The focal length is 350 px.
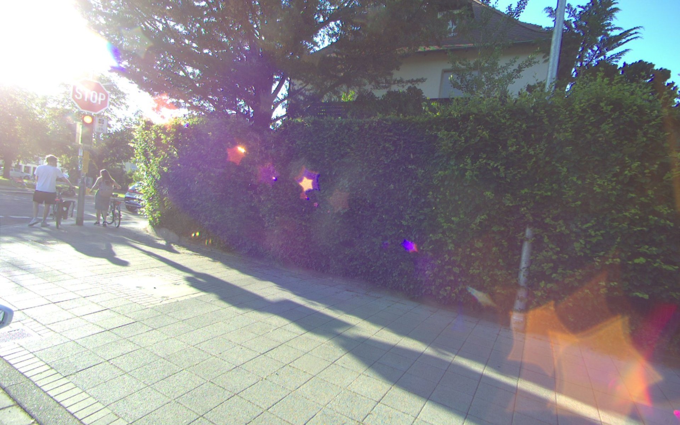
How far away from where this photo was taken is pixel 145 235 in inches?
374

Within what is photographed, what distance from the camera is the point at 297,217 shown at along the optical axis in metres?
6.54

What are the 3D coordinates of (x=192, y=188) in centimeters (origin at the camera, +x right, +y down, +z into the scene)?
(-341, -73, 802)

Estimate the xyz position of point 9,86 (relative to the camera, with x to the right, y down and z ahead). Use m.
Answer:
(-24.51, -9.63, 25.80)

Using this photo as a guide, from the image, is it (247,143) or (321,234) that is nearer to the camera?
(321,234)

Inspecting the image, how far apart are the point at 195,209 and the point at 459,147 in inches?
233

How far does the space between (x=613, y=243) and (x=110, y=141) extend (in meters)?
37.6

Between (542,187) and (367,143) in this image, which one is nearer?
(542,187)

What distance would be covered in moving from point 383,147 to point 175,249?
17.4 ft

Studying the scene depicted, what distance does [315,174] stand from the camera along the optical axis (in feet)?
20.8

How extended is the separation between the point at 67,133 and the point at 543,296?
37967mm

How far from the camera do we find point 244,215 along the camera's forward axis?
7.33m

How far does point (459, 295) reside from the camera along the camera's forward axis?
5238 millimetres

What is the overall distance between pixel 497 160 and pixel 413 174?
1237 millimetres

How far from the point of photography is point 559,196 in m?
4.55

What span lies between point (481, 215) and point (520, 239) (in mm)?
606

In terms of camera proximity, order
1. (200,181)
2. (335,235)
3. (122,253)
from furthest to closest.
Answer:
(200,181), (122,253), (335,235)

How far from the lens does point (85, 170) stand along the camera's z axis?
5091 centimetres

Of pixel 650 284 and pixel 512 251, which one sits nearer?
pixel 650 284

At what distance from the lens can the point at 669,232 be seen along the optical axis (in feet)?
13.2

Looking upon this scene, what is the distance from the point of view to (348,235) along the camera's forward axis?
6.19m

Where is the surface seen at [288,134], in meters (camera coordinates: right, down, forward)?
(-1.01, -1.61, 6.67)

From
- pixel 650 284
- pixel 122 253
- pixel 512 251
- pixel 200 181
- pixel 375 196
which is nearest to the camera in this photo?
pixel 650 284
